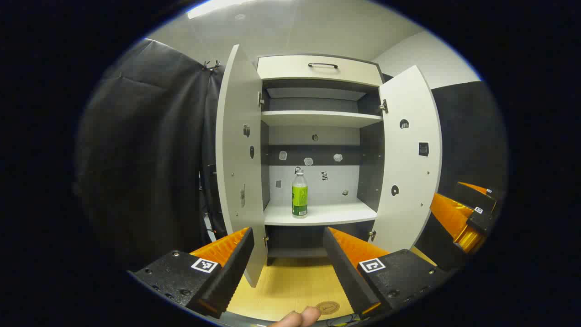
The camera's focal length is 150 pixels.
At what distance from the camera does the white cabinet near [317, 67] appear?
16.7 inches.

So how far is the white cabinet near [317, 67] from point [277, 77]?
6.1 inches.

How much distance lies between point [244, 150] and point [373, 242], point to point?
24.0 inches.

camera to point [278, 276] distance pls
18.9 inches.

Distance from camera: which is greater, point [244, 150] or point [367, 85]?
Point [367, 85].

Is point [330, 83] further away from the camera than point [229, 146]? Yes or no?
Yes.

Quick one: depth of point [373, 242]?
17.4 inches.

